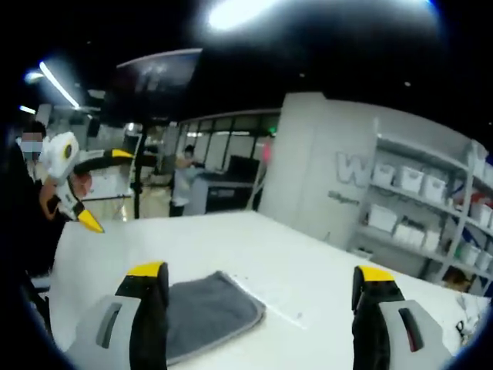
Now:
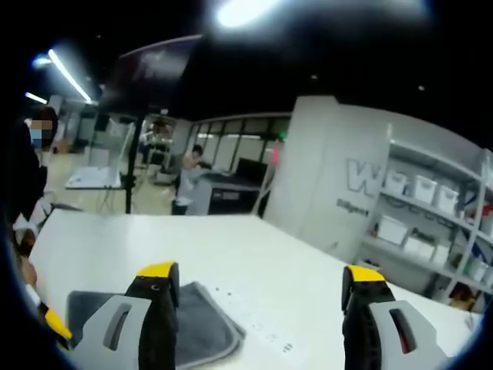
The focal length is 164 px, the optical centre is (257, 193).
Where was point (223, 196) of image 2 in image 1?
[218, 194]
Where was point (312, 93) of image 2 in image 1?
[300, 90]
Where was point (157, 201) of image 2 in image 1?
[154, 203]
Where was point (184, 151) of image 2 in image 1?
[175, 151]
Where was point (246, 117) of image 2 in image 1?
[236, 114]
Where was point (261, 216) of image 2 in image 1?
[256, 211]
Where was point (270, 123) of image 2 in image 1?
[260, 120]
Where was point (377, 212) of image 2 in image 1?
[367, 202]
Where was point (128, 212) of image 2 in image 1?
[136, 217]
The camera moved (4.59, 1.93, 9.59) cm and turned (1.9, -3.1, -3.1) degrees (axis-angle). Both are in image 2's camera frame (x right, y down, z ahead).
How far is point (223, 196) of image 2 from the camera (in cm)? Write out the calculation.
Match in image 1: (218, 194)
Lens distortion: small
Without the rotation = (218, 194) rotated by (-1.9, 3.1, 3.1) degrees = (227, 198)
Shift in x = 227 - 223 = 4 px, too small to triangulate
Depth ≈ 235.2 cm
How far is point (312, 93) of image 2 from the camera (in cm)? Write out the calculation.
Match in image 1: (300, 90)
Lens distortion: too large to triangulate
Depth ≈ 245.4 cm
